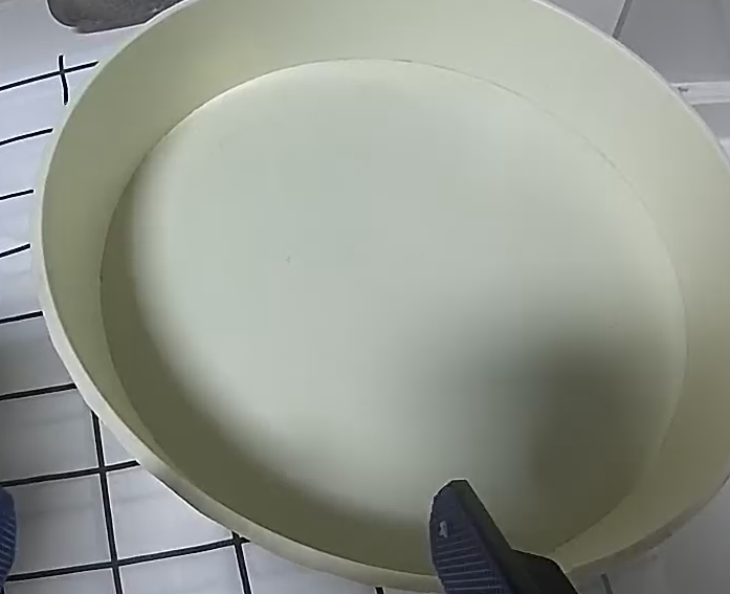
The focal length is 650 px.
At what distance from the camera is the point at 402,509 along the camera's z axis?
0.215 meters

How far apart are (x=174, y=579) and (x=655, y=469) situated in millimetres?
189

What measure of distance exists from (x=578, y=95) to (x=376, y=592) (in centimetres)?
25.7

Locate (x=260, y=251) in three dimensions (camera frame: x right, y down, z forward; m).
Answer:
(-0.043, -0.019, 0.264)

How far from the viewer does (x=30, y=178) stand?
30.3cm

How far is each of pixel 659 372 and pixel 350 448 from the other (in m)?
0.140

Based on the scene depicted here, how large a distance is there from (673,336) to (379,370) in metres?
0.139

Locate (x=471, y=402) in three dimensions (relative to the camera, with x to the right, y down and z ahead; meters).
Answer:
(0.041, 0.039, 0.240)

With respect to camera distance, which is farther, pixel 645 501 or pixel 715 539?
pixel 715 539

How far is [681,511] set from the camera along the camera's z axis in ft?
0.563

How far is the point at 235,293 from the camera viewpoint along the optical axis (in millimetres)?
252

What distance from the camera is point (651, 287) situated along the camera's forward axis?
28.2 centimetres

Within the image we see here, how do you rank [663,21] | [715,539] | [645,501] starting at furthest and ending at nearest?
[663,21], [715,539], [645,501]

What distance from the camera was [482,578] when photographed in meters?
0.092

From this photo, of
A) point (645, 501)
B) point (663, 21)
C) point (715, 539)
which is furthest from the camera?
point (663, 21)

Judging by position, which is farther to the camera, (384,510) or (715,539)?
(715,539)

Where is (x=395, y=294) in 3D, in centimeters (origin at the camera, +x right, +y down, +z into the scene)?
(1.2, -0.1, 26.1)

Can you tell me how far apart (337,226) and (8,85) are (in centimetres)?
21.3

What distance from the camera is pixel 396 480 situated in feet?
0.725

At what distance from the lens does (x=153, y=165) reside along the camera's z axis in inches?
11.18

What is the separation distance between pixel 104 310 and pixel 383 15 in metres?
0.209

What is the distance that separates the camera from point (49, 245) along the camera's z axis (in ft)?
0.645

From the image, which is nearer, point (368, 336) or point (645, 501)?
point (645, 501)
